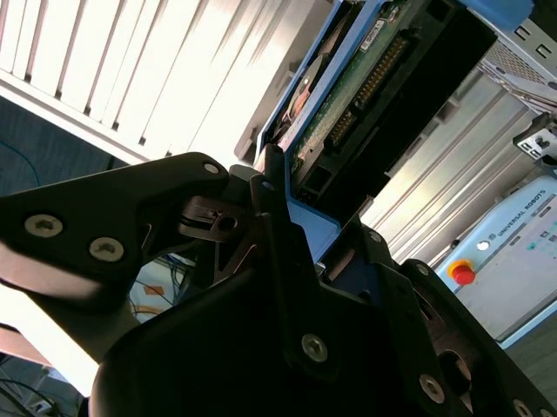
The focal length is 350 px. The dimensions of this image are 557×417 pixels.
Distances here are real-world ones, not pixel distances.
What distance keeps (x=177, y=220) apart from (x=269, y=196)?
30 mm

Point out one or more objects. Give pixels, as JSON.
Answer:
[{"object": "disk", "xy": [357, 86]}]

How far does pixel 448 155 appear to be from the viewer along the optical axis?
0.465m

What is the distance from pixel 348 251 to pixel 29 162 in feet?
5.642

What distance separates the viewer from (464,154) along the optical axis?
18.19 inches

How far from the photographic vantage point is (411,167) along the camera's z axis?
47.6cm

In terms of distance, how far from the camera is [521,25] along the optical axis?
23.5cm

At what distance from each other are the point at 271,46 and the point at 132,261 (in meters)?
0.394

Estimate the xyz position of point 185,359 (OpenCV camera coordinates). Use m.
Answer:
(-0.016, 0.027, 0.061)

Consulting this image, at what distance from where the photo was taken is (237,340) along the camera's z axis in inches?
2.70

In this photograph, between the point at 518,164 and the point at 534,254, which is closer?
the point at 518,164

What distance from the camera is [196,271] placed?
1.334 meters

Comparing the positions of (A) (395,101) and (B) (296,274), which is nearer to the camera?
(B) (296,274)

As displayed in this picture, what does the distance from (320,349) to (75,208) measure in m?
0.061

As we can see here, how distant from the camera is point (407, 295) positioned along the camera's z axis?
9.5 centimetres

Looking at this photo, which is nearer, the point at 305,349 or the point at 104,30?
the point at 305,349

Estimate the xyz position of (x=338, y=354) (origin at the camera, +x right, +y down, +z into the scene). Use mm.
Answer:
(12, 30, 69)

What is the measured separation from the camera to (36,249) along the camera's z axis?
65 millimetres
